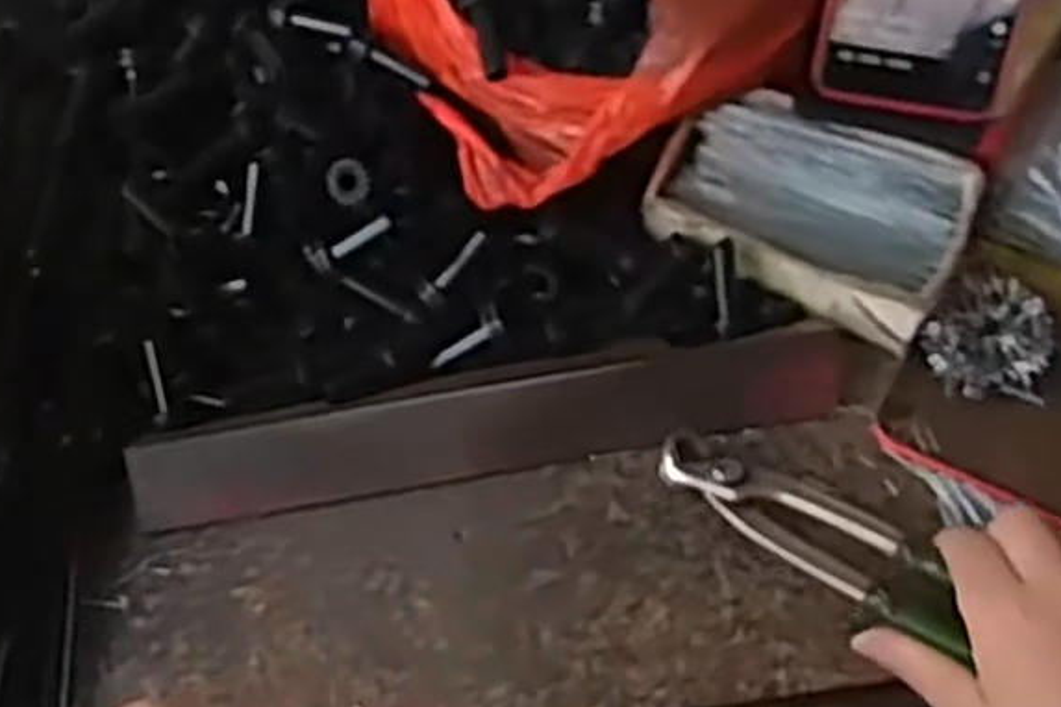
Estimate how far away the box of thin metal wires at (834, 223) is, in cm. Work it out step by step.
Edges: (673, 136), (953, 272)
Physical size ≈ 13.3 cm
Apparent size = √((953 − 673)² + (272 − 136)²) = 311 px
Focal length ≈ 1320 px
Depth = focal length × physical size / apparent size = 1320 × 13.3 / 311 = 56.5 cm
